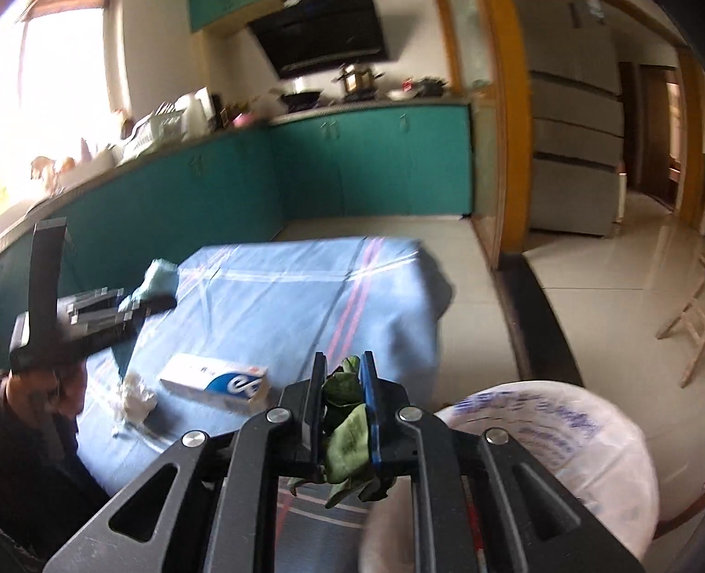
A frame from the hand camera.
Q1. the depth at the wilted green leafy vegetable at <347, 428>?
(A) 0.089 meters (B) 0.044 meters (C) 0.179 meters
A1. (A)

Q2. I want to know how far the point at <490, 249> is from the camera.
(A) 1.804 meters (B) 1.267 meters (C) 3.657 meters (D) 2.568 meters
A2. (B)

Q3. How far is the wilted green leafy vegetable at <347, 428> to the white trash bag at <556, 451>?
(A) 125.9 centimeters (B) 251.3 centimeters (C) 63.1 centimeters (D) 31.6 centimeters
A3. (D)

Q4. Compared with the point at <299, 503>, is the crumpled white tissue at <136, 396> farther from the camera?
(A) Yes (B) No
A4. (A)

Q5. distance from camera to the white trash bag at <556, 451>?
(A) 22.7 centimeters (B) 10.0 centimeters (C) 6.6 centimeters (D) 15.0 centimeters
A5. (A)

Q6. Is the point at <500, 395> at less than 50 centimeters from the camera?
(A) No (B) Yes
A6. (B)

